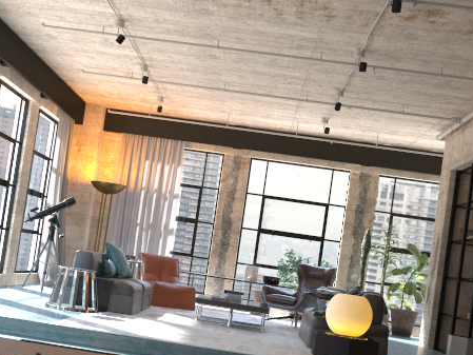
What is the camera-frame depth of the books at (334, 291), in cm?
1246.6
